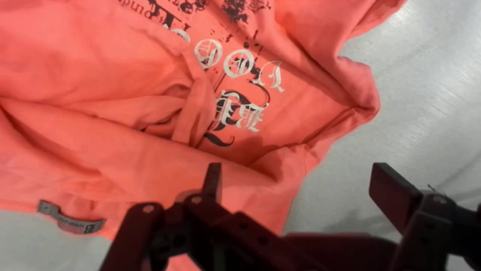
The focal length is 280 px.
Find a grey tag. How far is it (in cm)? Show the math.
Position in the image: (79, 227)
Endpoints: (37, 210), (99, 229)
Size in the image = sqrt((99 - 37)^2 + (229 - 210)^2) = 65 px
Actual size: about 5.9 cm
Depth = focal length * actual size / size in the image = 280 * 5.9 / 65 = 25.4 cm
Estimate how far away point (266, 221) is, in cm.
27.3
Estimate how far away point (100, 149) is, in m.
0.237
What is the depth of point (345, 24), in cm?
19.8
